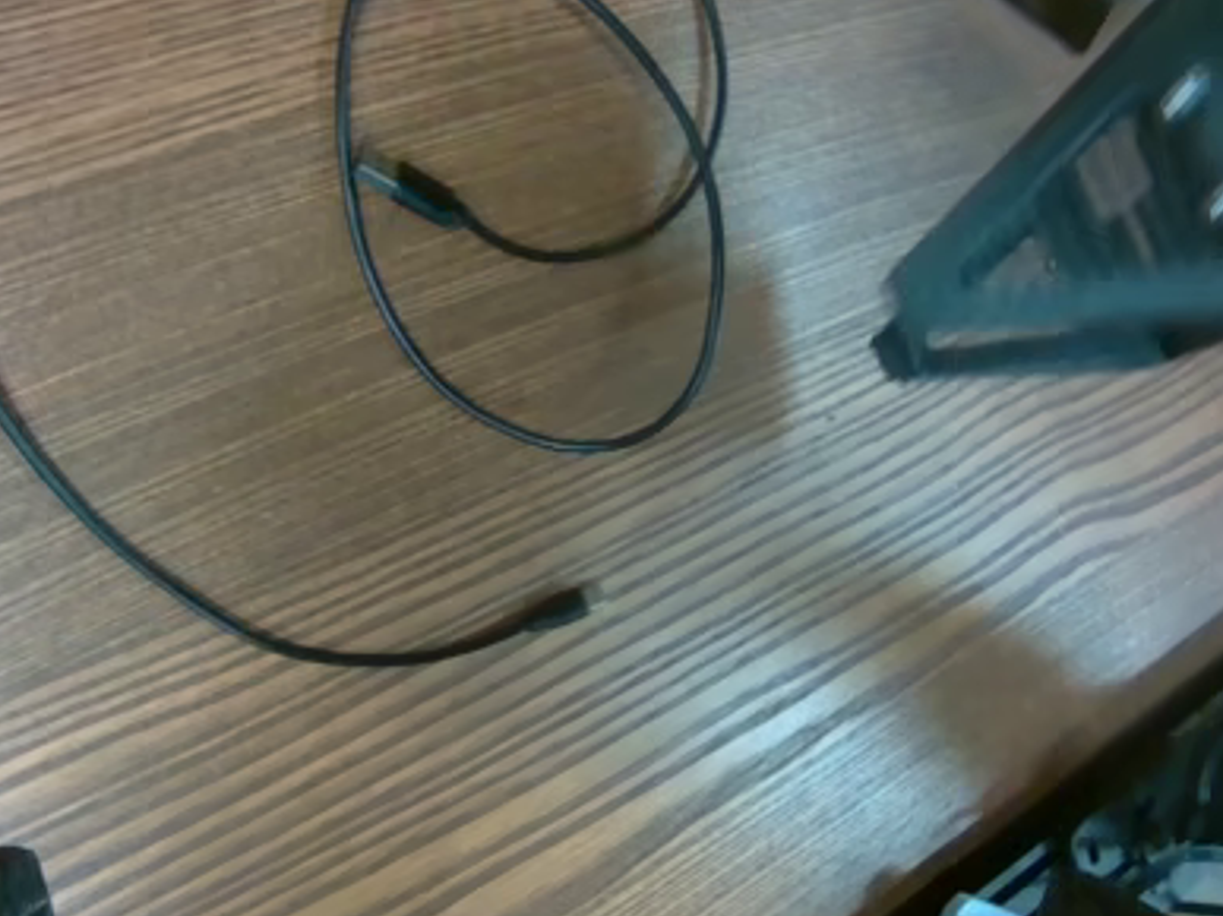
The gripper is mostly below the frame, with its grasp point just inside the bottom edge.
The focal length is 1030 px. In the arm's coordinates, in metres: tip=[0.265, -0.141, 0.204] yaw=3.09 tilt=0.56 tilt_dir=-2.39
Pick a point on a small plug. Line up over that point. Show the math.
Small plug: at (396, 181)
Going straight down, the gripper lands at: (248, 619)
Error right in the picture: about 0.042 m
Error up in the picture: about 0.127 m
Picture right, in the arm's axes = (cos(yaw), sin(yaw)) = (cos(3.09), sin(3.09)) = (-0.999, 0.052)
Picture up, in the arm's axes = (-sin(yaw), cos(yaw)) = (-0.052, -0.999)
Move = error right * picture right + error up * picture up = 0.042 * (-0.999, 0.052) + 0.127 * (-0.052, -0.999) = (-0.049, -0.125) m
Goal = tip + move = (0.265, -0.141) + (-0.049, -0.125) = (0.216, -0.266) m
Length of the move = sqrt((-0.049)^2 + (-0.125)^2) = 0.134 m
Already lined up (within 0.02 m)? 0.134 >= 0.02, so no
